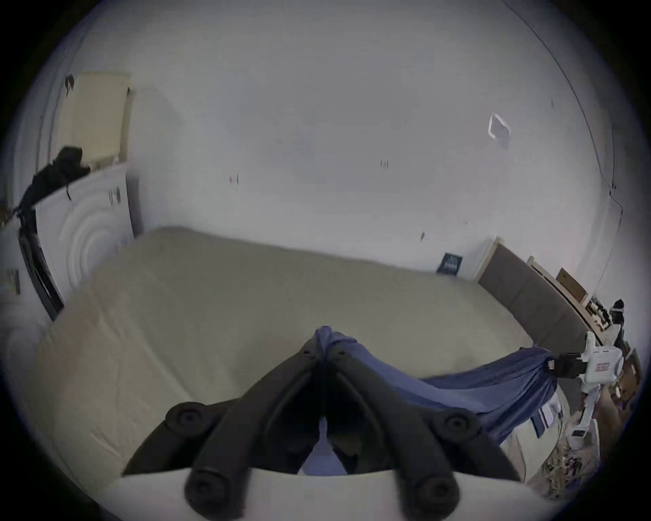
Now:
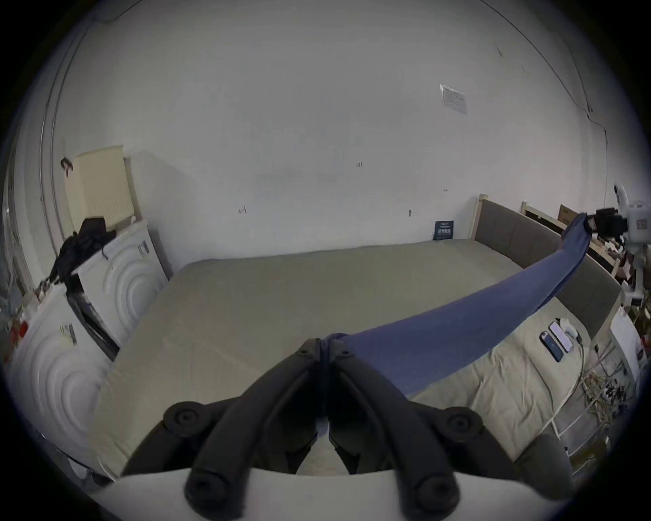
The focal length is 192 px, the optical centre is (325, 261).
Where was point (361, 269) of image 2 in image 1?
[355, 287]
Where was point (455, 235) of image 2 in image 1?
[459, 273]
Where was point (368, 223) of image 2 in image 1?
[373, 235]
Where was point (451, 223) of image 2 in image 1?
[459, 259]
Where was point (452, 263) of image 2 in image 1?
[454, 304]
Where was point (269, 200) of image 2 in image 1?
[267, 177]
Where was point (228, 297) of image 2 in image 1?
[184, 282]
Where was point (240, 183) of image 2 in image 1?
[241, 148]
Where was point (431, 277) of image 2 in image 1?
[432, 318]
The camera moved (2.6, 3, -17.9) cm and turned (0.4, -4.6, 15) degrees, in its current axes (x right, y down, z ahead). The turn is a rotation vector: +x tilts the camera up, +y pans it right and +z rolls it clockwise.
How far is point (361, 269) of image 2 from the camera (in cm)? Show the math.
Match in image 1: (355, 287)
Lens distortion: small
Without the rotation = (355, 287) rotated by (-0.4, 4.6, -15) degrees = (377, 278)
Shift in x = 377 - 361 = 16 px
Pixels from centre = 377 - 325 = 52 px
Depth = (focal length × move right - pixels from centre × move ahead) / shift = (192 × 2.6 - 52 × (-17.9)) / 16 = (499.2 - (-930.8)) / 16 = 1430 / 16 = 89.4 cm
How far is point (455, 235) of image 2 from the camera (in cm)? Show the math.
Match in image 1: (459, 273)
Lens distortion: too large to triangulate
Depth by eye ≈ 122.5 cm
